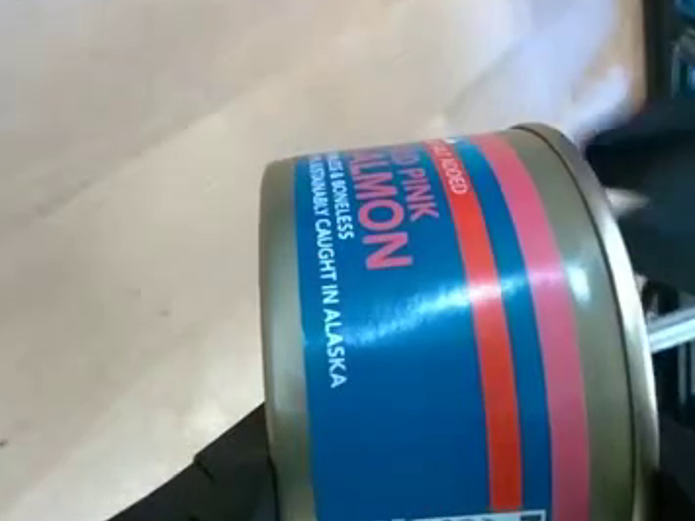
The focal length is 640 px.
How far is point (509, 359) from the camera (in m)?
0.072
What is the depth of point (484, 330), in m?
0.072
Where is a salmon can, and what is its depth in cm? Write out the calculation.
Position in the image: (455, 382)
Edges: (266, 417), (653, 372)
Size in the image = √((653 - 266)² + (417 - 372)²) = 390 px
Real size ≈ 4.5 cm
Depth = focal length · real size / size in the image = 640 · 4.5 / 390 = 7.4 cm
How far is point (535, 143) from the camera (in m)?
0.088
